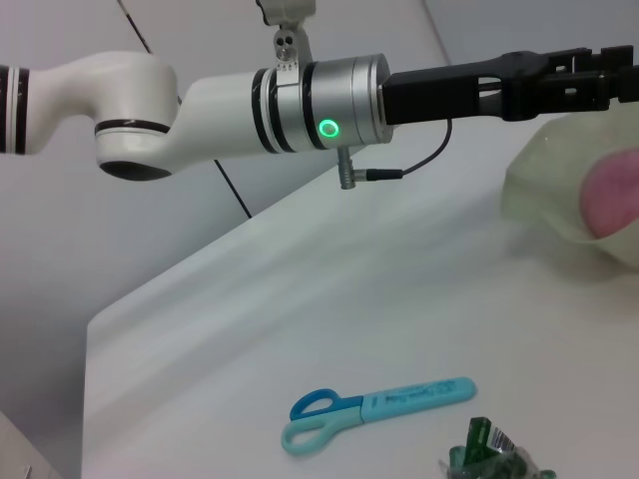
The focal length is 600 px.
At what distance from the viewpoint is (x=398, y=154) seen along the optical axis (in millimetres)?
759

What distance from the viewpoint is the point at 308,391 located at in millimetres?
413

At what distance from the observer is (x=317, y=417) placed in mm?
372

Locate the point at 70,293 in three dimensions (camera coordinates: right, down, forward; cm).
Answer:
(-32.9, 6.8, 78.4)

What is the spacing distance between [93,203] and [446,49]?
0.515 m

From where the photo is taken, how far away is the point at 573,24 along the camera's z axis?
61.0 cm

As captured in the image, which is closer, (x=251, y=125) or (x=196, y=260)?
(x=251, y=125)

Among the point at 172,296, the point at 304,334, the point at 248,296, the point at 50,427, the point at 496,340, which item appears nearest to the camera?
the point at 496,340

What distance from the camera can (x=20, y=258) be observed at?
29.65 inches

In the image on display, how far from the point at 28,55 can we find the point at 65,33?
0.162ft

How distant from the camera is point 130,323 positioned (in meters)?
0.682

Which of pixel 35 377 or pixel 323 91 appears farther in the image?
pixel 35 377

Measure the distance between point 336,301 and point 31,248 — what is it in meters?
0.452

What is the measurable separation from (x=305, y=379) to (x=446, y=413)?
12.2 centimetres

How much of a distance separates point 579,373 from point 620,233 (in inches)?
2.97

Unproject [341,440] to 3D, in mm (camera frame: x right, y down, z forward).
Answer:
(9, 117, 355)

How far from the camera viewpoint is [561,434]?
0.946 feet

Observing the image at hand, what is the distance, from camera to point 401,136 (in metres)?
0.821

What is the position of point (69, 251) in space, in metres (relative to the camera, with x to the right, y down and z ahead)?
(-0.325, 0.013, 0.772)

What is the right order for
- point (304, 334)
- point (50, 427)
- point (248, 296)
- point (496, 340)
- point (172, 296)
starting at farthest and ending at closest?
point (50, 427) → point (172, 296) → point (248, 296) → point (304, 334) → point (496, 340)

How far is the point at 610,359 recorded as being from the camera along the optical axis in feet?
1.032

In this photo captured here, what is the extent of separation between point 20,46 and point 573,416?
2.294 ft

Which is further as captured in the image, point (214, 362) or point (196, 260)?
point (196, 260)
